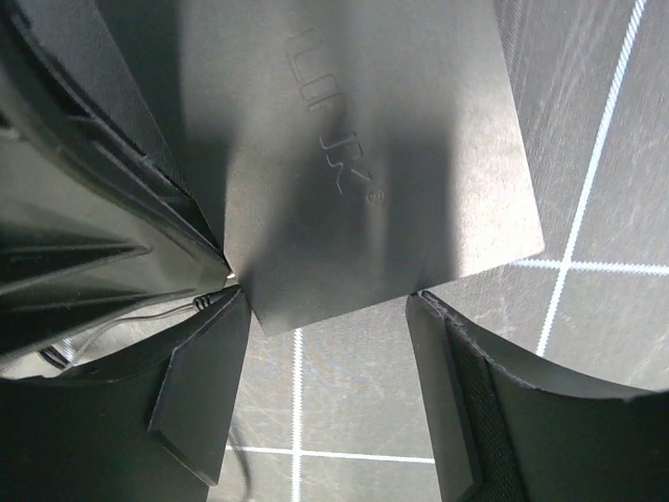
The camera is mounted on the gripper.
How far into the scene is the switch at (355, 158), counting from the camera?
It's roughly 12.2 centimeters from the lens.
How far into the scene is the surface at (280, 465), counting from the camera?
It's roughly 20.7 centimeters from the lens.
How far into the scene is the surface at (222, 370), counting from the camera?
It's roughly 11.3 centimeters from the lens.
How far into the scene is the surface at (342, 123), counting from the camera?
It's roughly 11.9 centimeters from the lens.
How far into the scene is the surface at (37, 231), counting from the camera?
It's roughly 9.2 centimeters from the lens.
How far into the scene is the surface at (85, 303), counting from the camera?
It's roughly 11.6 centimeters from the lens.
